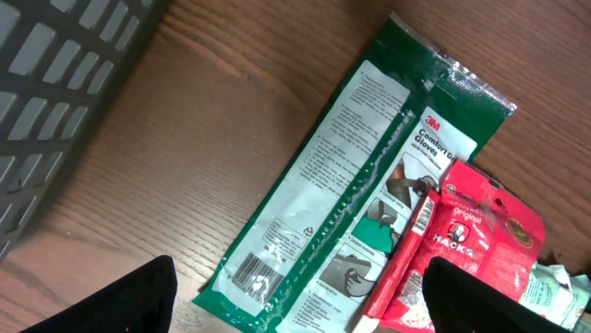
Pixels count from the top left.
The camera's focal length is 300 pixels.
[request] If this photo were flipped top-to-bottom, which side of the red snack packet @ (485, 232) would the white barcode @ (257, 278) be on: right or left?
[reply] left
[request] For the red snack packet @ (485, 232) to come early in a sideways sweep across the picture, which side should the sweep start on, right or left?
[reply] right
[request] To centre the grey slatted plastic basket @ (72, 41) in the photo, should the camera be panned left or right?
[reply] left
